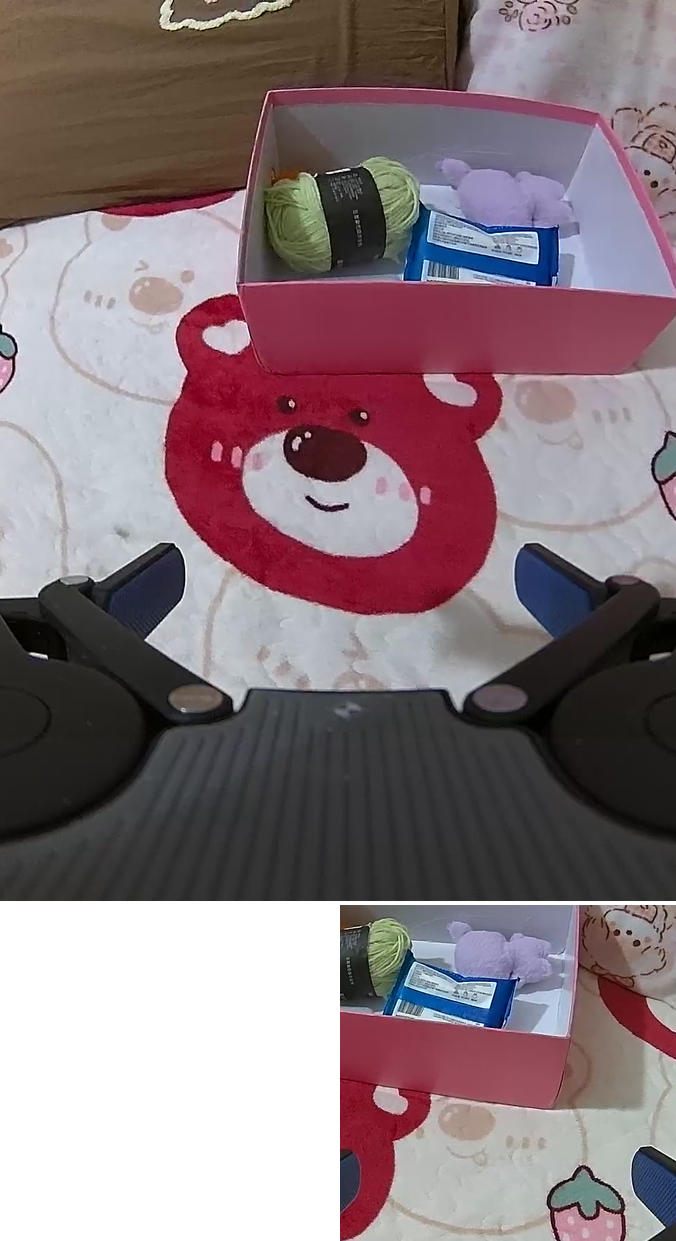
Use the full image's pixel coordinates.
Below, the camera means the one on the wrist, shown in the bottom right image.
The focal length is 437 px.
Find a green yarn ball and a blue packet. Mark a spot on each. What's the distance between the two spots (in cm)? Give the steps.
Green yarn ball: pixel (353, 957), depth ~ 38.8 cm
Blue packet: pixel (452, 996), depth ~ 40.0 cm
Offset across the image ~ 10.1 cm
Depth offset = 40.0 - 38.8 = 1.2 cm
Straight-line distance = sqrt(offset across the image**2 + depth offset**2) = sqrt(10.1**2 + 1.2**2) = 10.2 cm
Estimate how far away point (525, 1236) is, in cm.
30.4
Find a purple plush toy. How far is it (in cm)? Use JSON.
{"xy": [496, 948], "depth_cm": 42.6}
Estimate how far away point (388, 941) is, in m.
0.398
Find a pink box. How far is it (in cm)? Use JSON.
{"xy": [409, 1053], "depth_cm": 33.0}
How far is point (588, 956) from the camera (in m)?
0.455
